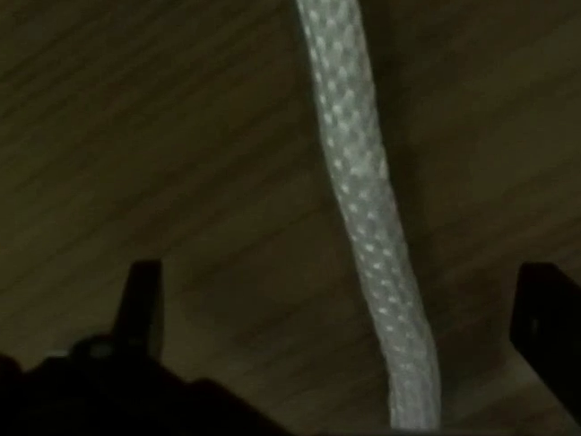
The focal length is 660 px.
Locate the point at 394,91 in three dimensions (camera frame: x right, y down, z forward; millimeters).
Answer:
(25, -32, 167)

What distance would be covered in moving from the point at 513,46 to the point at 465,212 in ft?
0.142

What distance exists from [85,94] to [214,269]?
0.186ft

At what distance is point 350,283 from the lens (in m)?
0.182

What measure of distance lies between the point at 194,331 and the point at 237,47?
0.078 metres

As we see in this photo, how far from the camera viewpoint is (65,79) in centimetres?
15.4

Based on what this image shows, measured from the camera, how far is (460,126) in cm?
17.2

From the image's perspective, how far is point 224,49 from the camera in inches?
6.18

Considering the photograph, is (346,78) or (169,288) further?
(169,288)

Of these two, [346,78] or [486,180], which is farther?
[486,180]

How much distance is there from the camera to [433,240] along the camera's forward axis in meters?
0.181

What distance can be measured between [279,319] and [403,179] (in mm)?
50

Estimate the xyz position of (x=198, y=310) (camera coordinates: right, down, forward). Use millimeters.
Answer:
(-25, 25, 179)

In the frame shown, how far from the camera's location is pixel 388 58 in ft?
0.537

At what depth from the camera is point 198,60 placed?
6.18 inches

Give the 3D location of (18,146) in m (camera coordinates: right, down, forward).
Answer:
(-0.068, -0.018, 0.158)

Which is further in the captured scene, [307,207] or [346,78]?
[307,207]

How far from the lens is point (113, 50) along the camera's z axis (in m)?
0.153

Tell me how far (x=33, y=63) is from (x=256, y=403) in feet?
0.365

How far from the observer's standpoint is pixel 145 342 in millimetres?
124
